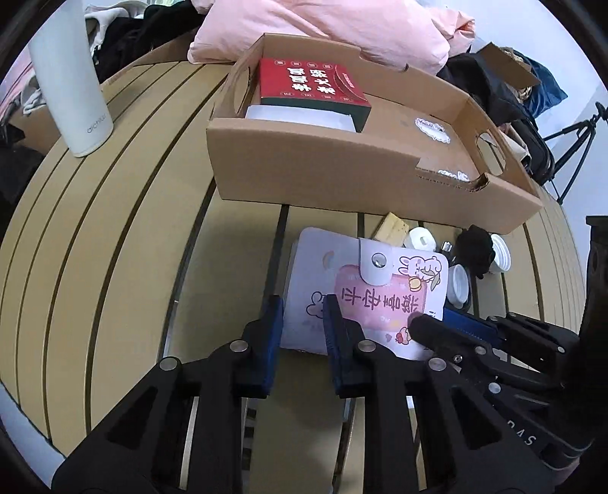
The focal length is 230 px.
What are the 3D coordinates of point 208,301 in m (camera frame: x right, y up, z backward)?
(-0.057, -0.036, -0.131)

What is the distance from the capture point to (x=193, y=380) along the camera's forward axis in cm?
6.4

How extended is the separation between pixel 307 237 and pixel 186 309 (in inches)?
3.43

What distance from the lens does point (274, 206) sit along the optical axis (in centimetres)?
16.7

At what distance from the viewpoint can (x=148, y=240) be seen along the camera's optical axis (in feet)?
0.458

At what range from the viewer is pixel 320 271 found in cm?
13.4

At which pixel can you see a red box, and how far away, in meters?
(312, 86), 0.194 meters

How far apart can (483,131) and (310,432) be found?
1.248 feet

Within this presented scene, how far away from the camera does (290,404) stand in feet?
0.369

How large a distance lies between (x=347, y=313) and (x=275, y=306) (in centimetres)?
4.4

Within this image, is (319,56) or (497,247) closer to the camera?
(497,247)

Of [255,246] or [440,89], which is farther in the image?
[440,89]

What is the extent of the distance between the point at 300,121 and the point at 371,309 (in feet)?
0.444

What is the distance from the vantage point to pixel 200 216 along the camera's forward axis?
15.5 centimetres

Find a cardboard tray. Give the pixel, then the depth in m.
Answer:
(342, 175), 0.138 m

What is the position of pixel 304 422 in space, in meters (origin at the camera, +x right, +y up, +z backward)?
(0.001, -0.107, -0.108)

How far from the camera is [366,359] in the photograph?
0.073m

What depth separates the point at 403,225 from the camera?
0.553 feet

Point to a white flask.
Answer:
(70, 76)

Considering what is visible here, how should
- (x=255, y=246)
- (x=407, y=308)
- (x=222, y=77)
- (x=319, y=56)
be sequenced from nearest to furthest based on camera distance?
(x=407, y=308), (x=255, y=246), (x=319, y=56), (x=222, y=77)
